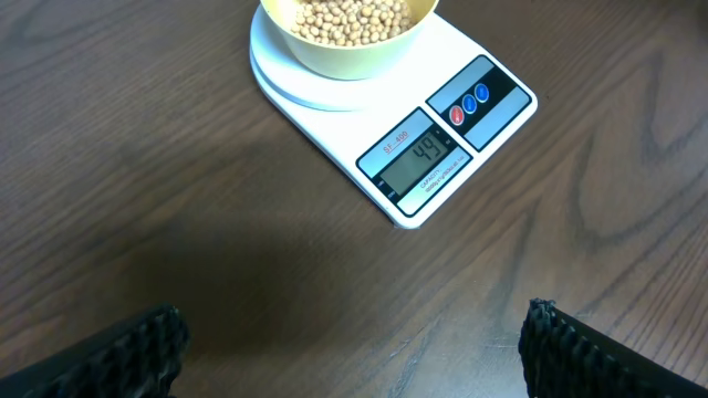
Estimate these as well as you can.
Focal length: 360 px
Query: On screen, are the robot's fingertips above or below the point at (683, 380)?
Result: Above.
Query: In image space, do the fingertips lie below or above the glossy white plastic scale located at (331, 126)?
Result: Below.
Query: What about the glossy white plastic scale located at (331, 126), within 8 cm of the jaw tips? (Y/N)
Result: N.
